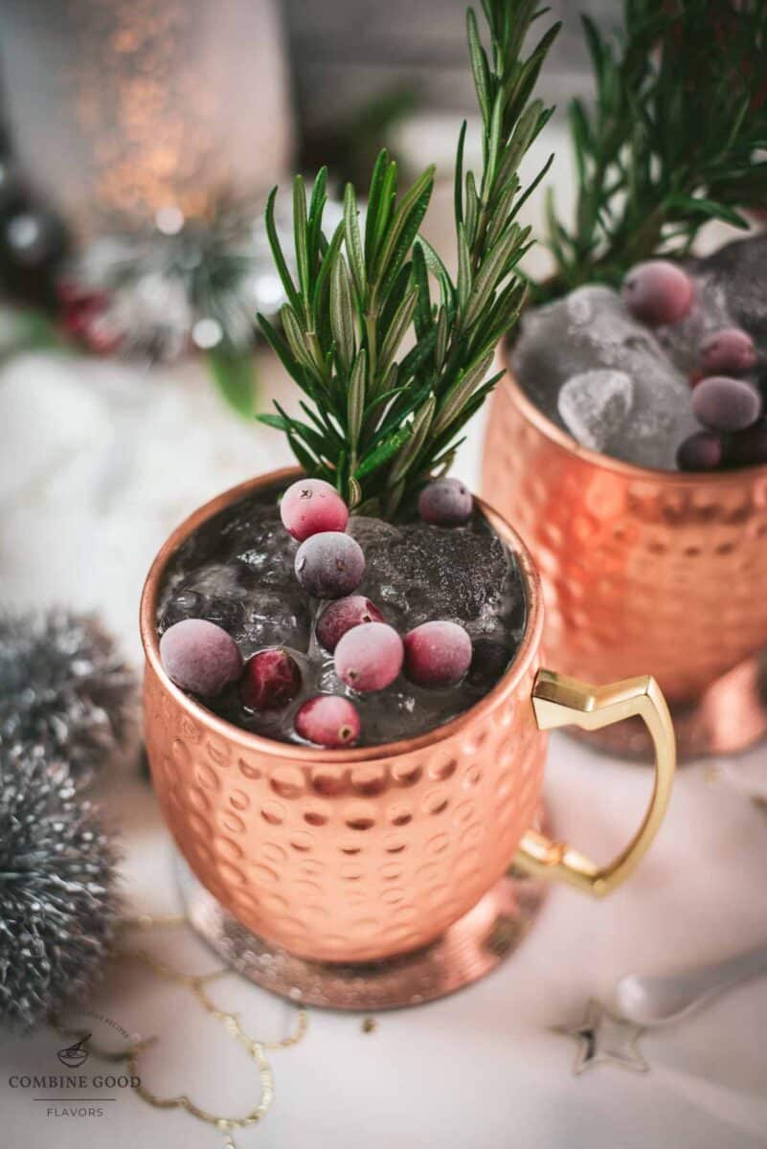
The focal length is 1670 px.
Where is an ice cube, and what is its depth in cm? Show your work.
Location: (607, 349)
Edges: (531, 311), (684, 438)
Size in the image = √((684 − 531)² + (438 − 311)²) = 199 px
Real size ≈ 5.1 cm
Distance = focal length × real size / size in the image = 1670 × 5.1 / 199 = 42.8 cm
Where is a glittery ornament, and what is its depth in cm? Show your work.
Location: (605, 1040)
Edges: (557, 1026), (649, 1067)
Size in the image = √((649 − 557)² + (1067 − 1026)²) = 101 px
Real size ≈ 2.4 cm
Distance = focal length × real size / size in the image = 1670 × 2.4 / 101 = 39.7 cm
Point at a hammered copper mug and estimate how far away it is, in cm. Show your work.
Location: (375, 821)
Edges: (173, 834), (665, 798)
Size in the image = √((665 − 173)² + (834 − 798)²) = 493 px
Real size ≈ 10.8 cm
Distance = focal length × real size / size in the image = 1670 × 10.8 / 493 = 36.6 cm
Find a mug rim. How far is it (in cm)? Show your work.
Location: (346, 753)
Edges: (139, 625), (531, 660)
Size in the image = √((531 − 139)² + (660 − 625)²) = 394 px
Real size ≈ 8.4 cm
Distance = focal length × real size / size in the image = 1670 × 8.4 / 394 = 35.6 cm
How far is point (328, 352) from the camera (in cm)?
37.0
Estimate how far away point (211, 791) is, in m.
0.360
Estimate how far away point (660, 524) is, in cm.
40.8
